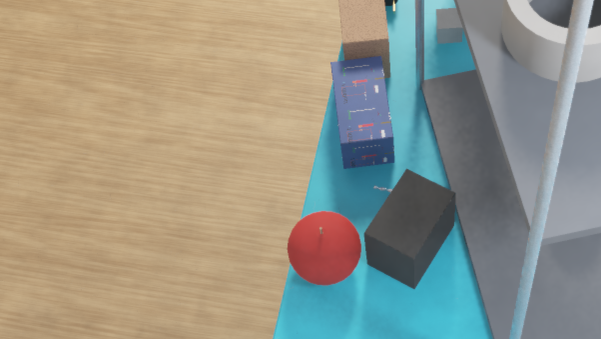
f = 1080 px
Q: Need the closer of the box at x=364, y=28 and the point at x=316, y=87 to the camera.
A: The box at x=364, y=28
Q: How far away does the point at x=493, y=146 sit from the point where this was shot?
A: Approx. 1.14 meters
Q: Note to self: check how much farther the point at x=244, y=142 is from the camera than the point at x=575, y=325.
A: Approx. 0.92 meters
